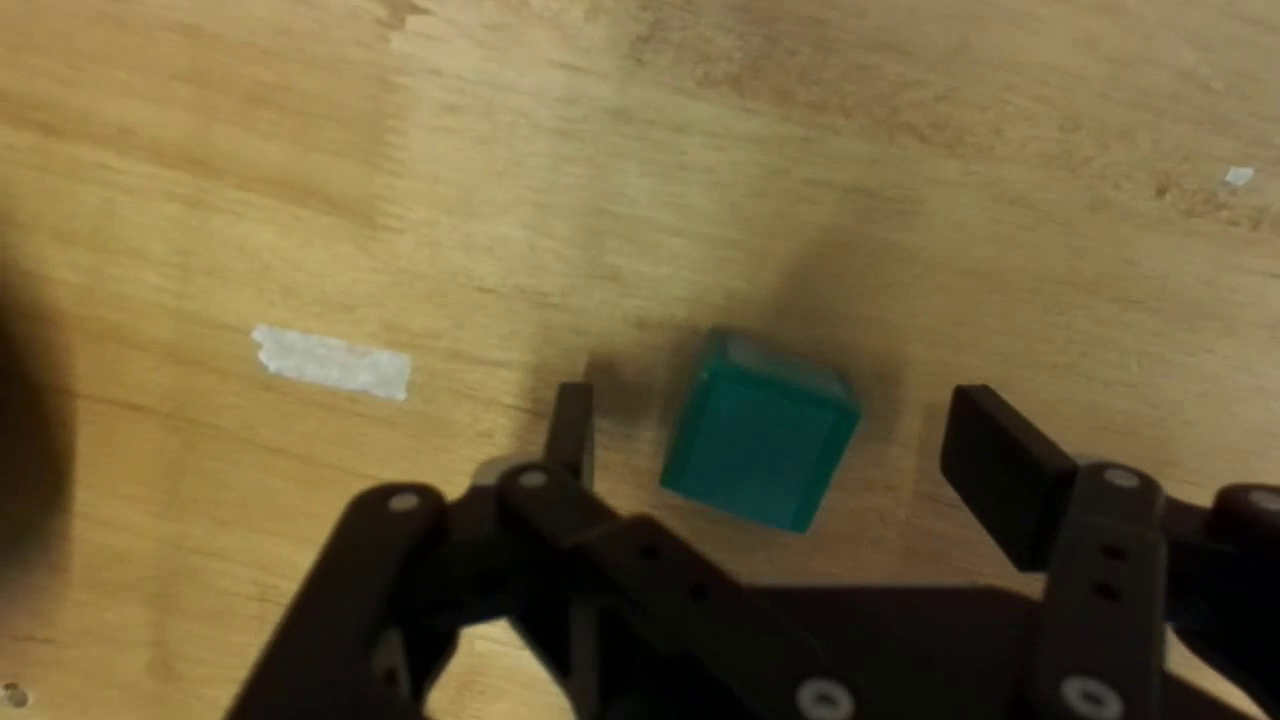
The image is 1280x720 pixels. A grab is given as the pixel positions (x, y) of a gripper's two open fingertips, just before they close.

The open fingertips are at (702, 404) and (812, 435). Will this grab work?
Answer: No

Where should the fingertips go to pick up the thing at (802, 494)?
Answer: [[640, 381], [874, 461]]

